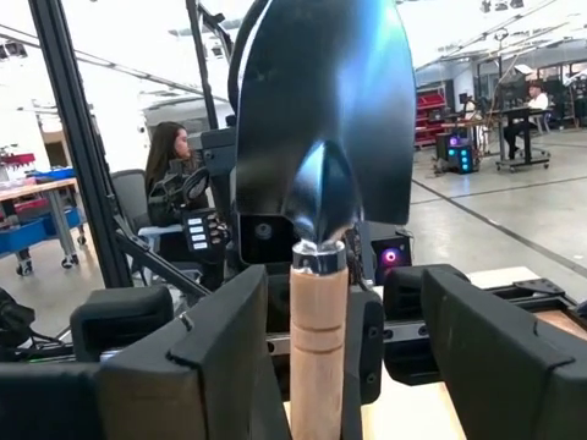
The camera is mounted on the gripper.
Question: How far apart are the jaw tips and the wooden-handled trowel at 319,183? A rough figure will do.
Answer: The straight-line distance between the gripper tips and the wooden-handled trowel at 319,183 is 29 mm.

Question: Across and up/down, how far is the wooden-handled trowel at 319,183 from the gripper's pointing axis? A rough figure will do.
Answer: To line the gripper up with the wooden-handled trowel at 319,183 in its own frame, it should move 8 mm left and 25 mm up.

